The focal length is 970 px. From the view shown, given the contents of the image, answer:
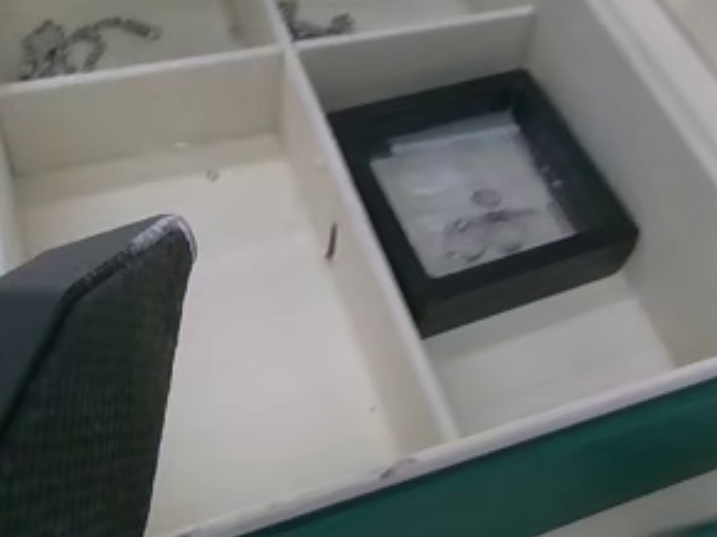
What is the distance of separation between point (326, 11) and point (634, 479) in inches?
7.17

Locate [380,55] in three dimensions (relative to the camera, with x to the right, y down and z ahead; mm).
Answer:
(6, -61, 274)

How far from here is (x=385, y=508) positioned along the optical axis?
6.91 inches

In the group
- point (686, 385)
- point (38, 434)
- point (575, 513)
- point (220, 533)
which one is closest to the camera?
point (38, 434)

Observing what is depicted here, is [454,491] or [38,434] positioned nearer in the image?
[38,434]

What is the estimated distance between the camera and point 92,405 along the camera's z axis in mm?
78

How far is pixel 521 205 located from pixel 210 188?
0.287 feet

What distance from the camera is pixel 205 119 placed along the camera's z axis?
10.79 inches

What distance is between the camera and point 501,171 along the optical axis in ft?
0.916

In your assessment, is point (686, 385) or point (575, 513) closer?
point (686, 385)

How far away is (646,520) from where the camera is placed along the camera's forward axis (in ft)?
0.770

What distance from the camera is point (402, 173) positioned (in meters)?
0.278

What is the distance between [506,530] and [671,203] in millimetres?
92

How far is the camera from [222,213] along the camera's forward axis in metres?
0.269

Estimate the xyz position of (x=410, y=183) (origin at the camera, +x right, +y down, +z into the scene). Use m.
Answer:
(0.015, -0.024, 0.276)

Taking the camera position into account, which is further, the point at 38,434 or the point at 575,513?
the point at 575,513

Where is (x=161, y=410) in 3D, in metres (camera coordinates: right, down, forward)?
(-0.019, 0.014, 0.097)

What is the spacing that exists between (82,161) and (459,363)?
0.384ft

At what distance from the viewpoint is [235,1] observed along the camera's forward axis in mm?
307

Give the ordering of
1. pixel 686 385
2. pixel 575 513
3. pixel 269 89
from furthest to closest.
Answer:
pixel 269 89 → pixel 575 513 → pixel 686 385

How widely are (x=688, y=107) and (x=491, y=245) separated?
0.064 m

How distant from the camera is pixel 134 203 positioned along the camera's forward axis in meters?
0.267

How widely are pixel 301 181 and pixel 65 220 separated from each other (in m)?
0.063
